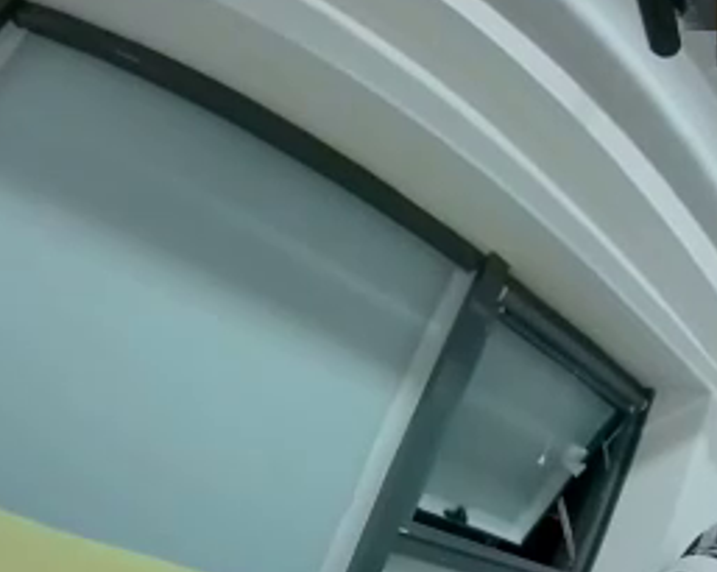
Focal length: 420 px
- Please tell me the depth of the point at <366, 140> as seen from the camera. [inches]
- About 44.8 in.
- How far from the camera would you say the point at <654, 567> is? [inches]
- Somewhere near 37.9 in.
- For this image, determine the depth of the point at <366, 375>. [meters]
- It's about 1.197 m away.
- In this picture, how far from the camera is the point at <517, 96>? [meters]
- It's 1.024 m away.
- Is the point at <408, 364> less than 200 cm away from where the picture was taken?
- Yes
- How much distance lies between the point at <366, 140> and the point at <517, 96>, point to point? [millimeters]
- Somewhere around 385 mm.
